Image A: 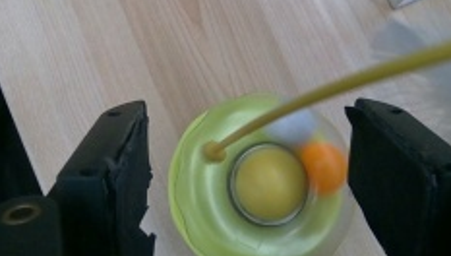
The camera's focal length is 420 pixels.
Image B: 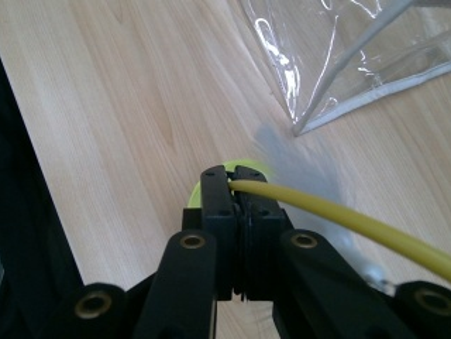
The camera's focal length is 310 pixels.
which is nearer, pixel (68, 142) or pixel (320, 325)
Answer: pixel (320, 325)
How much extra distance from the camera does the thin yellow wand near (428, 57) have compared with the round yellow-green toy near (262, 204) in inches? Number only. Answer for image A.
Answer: 2.8
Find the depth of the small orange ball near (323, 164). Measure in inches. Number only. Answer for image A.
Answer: 7.5
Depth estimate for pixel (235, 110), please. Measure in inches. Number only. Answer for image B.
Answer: 12.0
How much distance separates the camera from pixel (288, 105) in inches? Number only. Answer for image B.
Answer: 12.3
